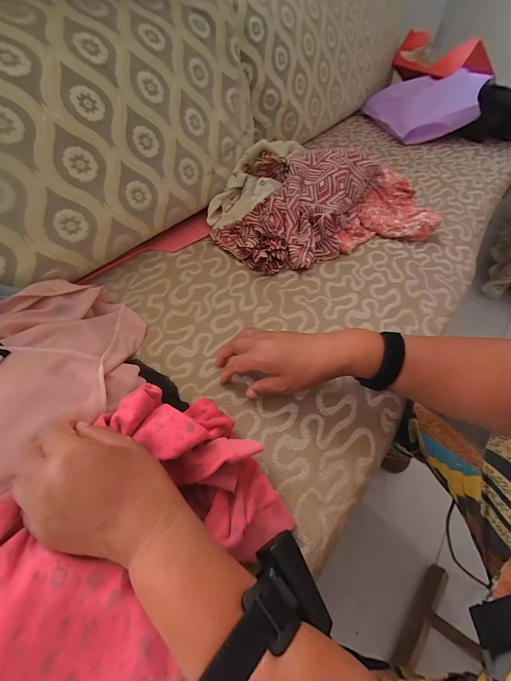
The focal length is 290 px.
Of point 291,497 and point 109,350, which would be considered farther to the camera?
point 109,350

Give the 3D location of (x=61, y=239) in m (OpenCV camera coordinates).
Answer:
(-0.283, -0.146, 0.425)

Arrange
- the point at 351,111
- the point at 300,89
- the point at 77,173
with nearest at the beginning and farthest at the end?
the point at 77,173
the point at 300,89
the point at 351,111

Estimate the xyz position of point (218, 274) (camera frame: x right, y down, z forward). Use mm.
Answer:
(-67, -118, 522)

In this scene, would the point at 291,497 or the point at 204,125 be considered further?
the point at 204,125

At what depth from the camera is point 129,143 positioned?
0.466m

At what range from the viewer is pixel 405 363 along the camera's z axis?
1.013 ft

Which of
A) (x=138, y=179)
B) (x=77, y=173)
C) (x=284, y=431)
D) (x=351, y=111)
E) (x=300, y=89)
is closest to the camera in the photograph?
(x=284, y=431)

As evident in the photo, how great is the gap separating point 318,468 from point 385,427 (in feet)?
0.362

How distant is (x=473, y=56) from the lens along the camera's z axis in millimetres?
838

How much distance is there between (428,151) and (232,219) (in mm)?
594

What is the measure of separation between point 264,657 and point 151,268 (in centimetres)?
51.6

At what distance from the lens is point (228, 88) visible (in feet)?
1.833

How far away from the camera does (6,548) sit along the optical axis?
0.672 feet

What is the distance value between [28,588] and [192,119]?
0.656 meters

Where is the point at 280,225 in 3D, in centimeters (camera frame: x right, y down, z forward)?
(4.6, -21.4, 54.4)

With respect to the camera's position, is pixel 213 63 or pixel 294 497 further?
pixel 213 63

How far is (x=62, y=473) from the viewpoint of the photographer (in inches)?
7.88

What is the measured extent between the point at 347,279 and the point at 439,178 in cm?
44.8

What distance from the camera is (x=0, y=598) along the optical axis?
187 mm

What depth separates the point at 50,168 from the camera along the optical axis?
401 millimetres

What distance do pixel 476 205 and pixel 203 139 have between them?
24.61 inches

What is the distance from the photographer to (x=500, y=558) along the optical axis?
35.2cm
